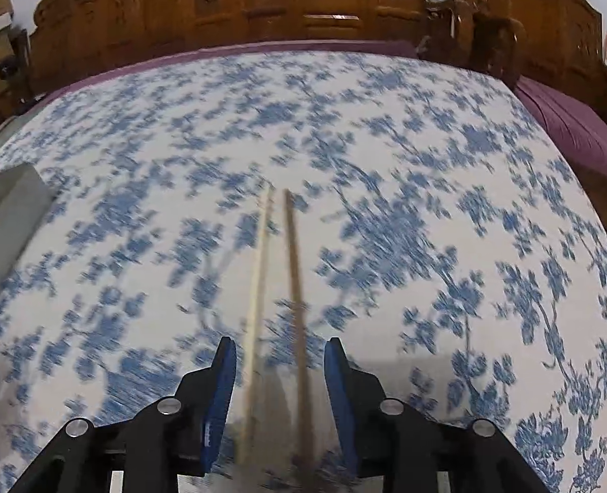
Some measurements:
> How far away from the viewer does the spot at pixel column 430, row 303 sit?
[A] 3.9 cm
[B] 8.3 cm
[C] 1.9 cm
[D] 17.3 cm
D
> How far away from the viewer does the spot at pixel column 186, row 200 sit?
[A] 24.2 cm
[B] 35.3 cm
A
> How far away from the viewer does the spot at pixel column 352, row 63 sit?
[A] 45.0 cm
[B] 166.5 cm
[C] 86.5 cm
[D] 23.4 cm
A
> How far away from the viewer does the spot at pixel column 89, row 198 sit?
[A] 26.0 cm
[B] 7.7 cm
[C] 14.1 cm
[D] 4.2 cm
A
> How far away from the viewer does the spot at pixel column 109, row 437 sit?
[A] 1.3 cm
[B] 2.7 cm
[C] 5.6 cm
C
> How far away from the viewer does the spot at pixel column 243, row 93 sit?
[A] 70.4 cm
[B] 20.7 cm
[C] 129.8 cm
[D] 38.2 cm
D
